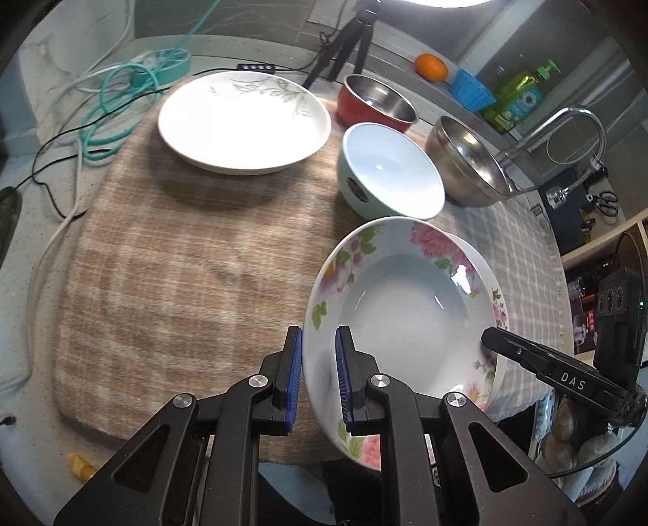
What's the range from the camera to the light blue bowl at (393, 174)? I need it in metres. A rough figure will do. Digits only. 0.24
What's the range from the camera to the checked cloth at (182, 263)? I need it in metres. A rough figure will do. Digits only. 0.17
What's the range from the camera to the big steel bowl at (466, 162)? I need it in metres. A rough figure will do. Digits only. 0.23
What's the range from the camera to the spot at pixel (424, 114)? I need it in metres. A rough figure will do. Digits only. 0.44
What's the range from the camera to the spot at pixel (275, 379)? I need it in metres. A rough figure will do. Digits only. 0.08
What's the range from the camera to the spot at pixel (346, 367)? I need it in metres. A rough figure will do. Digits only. 0.09
